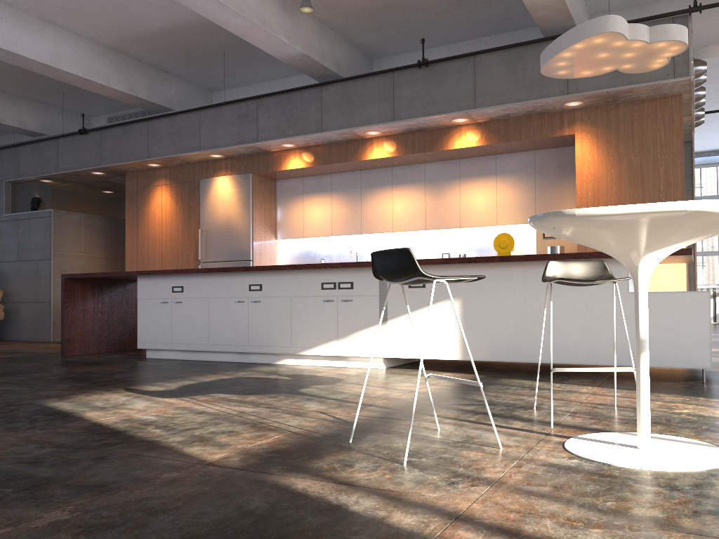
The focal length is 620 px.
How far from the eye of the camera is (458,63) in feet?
22.9

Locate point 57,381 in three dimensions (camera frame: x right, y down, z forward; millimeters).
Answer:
(-2595, 779, 4920)

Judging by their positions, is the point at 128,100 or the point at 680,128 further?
the point at 128,100

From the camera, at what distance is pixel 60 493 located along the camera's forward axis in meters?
2.03

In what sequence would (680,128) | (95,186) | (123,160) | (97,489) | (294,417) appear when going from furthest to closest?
(95,186) → (123,160) → (680,128) → (294,417) → (97,489)

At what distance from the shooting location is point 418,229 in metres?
8.30

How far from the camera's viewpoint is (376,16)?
734cm

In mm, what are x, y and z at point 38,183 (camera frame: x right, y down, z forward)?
(-5817, -1666, 10399)

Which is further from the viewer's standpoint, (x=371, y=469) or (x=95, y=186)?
(x=95, y=186)

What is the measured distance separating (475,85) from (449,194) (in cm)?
160

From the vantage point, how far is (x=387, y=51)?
8382 millimetres

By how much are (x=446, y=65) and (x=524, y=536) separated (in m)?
6.28

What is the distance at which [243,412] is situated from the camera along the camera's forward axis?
11.4 ft

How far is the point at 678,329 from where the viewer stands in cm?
447

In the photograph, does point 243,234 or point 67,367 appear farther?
point 243,234

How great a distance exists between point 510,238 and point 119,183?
718 cm

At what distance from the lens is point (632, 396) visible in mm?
3869

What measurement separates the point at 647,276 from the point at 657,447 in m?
0.70

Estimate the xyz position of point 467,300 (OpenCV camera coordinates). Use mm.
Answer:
(679, 141, 5192)

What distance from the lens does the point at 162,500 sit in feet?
6.36

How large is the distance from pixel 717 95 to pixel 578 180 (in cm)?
526

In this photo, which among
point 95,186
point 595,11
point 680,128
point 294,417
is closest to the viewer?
point 294,417

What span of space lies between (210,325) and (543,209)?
4114 millimetres
